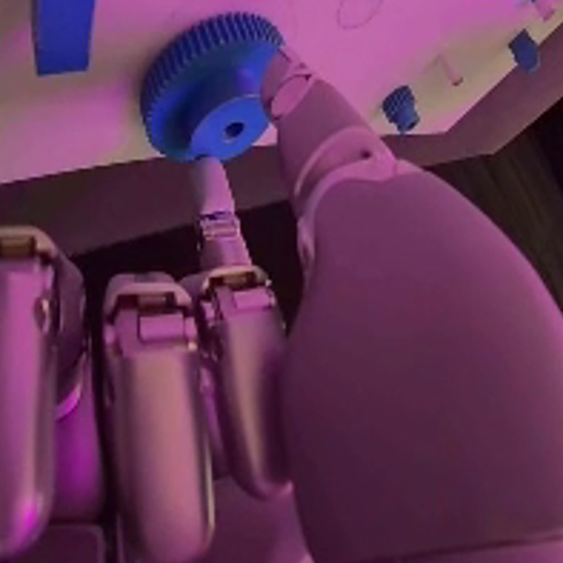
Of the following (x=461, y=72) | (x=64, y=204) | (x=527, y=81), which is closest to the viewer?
(x=64, y=204)

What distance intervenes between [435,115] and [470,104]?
5.8cm

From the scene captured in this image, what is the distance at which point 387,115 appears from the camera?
23.6cm

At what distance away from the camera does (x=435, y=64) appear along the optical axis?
0.708 ft

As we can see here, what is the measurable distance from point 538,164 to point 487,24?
2.06 m

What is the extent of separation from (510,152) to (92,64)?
71.98 inches

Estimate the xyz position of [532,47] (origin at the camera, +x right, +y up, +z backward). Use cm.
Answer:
(19.1, 14.1, -23.0)

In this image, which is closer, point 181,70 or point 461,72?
point 181,70

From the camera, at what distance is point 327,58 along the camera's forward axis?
162 millimetres

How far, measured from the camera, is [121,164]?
0.519ft

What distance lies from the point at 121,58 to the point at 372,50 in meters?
0.12

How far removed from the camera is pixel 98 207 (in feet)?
0.59

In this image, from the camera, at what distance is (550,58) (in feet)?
1.04

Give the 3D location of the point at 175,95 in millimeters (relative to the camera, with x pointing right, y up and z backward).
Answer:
(-36, 48, -118)

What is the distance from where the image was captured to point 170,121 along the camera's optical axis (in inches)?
4.95

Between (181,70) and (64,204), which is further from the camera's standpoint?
(64,204)

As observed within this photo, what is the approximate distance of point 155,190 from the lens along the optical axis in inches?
7.65

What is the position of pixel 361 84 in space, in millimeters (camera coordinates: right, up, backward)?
(43, 86, -195)

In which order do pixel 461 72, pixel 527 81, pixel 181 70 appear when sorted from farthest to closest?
1. pixel 527 81
2. pixel 461 72
3. pixel 181 70

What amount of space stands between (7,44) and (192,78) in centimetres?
5.8

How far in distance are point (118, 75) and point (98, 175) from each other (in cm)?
5.4

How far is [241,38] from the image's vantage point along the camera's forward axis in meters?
0.11
